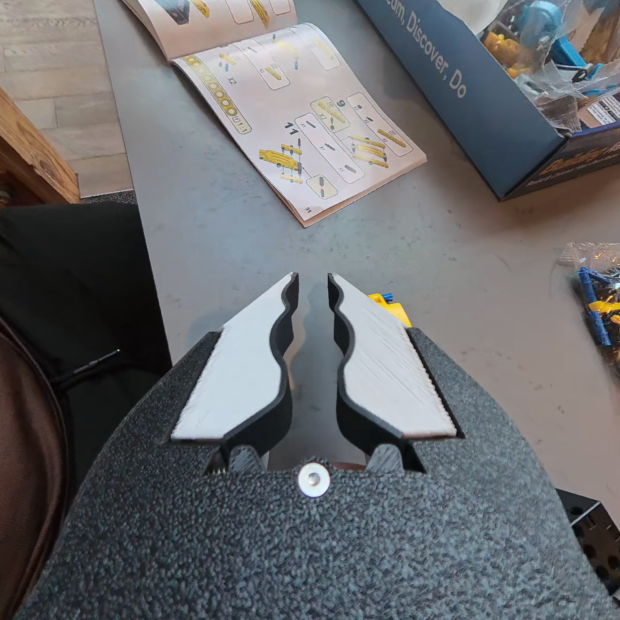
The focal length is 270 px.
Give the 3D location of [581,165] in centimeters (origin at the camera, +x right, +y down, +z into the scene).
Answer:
(21.8, -11.6, 21.3)

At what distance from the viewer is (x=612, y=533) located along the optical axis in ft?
0.403

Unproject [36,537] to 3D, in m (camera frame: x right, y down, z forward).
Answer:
(-0.172, 0.142, 0.180)

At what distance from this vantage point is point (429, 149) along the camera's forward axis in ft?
0.739

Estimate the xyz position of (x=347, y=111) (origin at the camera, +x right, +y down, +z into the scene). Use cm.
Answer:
(3.1, -16.5, 22.3)

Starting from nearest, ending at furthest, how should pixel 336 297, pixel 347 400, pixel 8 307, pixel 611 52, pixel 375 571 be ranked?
pixel 375 571 < pixel 347 400 < pixel 336 297 < pixel 611 52 < pixel 8 307

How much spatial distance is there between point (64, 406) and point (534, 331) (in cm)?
35.1

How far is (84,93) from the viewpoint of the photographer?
105.8 cm

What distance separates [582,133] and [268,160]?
0.658ft

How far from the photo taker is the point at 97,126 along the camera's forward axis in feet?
3.332

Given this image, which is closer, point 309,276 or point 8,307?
point 309,276

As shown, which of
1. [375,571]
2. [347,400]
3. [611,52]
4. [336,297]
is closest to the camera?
[375,571]

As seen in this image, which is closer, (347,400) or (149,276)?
(347,400)

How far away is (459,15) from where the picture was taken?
0.184 m

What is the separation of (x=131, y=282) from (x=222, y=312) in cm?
18.1

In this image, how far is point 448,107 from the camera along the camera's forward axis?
0.226 meters

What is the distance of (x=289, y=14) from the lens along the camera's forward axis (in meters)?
0.244

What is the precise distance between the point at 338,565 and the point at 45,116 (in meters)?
1.552

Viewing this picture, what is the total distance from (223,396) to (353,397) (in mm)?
34

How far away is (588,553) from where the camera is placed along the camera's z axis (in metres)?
0.122

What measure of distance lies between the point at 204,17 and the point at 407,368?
0.309 metres

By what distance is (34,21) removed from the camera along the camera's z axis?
1155 millimetres

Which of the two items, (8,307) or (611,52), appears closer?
(611,52)
